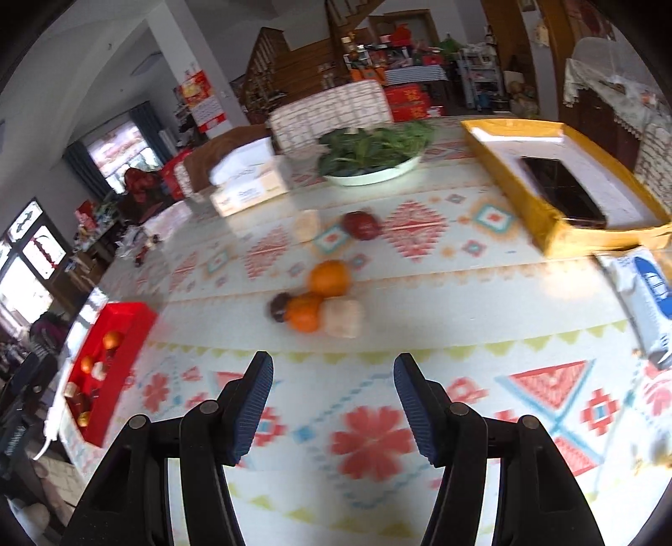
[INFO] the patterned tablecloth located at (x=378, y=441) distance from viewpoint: 14 cm
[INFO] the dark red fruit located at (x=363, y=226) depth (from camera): 25 cm
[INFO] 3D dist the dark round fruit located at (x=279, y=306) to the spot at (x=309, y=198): 23 cm
